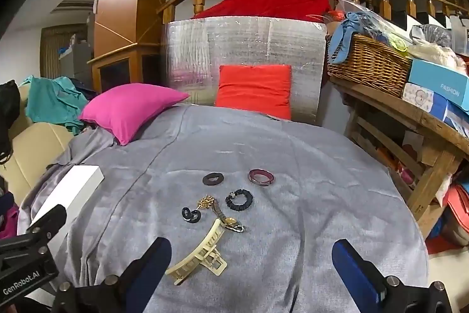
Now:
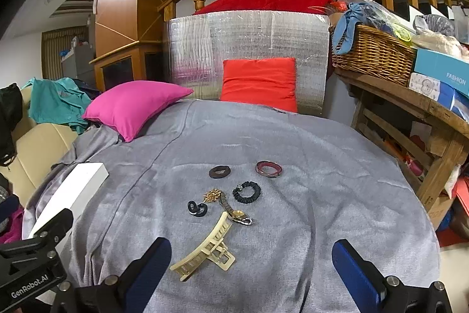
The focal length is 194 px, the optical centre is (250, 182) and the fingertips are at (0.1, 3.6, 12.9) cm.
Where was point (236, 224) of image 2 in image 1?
[228, 231]
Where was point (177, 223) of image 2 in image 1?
[171, 228]
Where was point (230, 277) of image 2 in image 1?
[222, 282]
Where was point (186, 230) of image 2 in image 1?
[180, 235]
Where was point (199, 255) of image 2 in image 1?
[193, 260]
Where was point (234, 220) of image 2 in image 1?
[226, 227]
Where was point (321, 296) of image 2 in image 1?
[309, 301]
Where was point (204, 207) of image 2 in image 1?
[197, 213]
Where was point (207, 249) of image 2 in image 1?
[200, 255]
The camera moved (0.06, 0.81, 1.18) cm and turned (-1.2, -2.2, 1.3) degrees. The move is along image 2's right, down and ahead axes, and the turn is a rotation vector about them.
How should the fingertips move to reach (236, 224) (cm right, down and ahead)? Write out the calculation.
Match in image 1: (228, 231)
Lens distortion: small
Without the rotation = (228, 231) rotated by (1.2, 2.2, -1.3) degrees = (237, 227)
Disparity in y = 227 - 224 = 3 px, too small to triangulate
Depth ≈ 32.4 cm
Right of the camera = (x - centre x) · depth / focal length = (236 - 250) · 32.4 / 194 = -2.3 cm
Down from the camera = (y - centre y) · depth / focal length = (224 - 182) · 32.4 / 194 = 7.0 cm
Offset = (right, down, depth) - fingertips = (-2.3, 7.0, 32.4) - (0.1, 3.6, 12.9) = (-2.4, 3.4, 19.5) cm
If I closed now, would that point be between the fingertips? no
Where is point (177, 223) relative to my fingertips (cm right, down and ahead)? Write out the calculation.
Match in image 1: (171, 228)
Lens distortion: small
Without the rotation = (171, 228) rotated by (1.2, 2.2, -1.3) degrees = (181, 225)
Disparity in x = 181 - 177 = 4 px, too small to triangulate
Depth ≈ 32.3 cm
Right of the camera ≈ -13.1 cm
Down from the camera ≈ 7.2 cm
Offset = (right, down, depth) - fingertips = (-13.1, 7.2, 32.3) - (0.1, 3.6, 12.9) = (-13.2, 3.6, 19.4) cm
If I closed now, would that point be between the fingertips? no
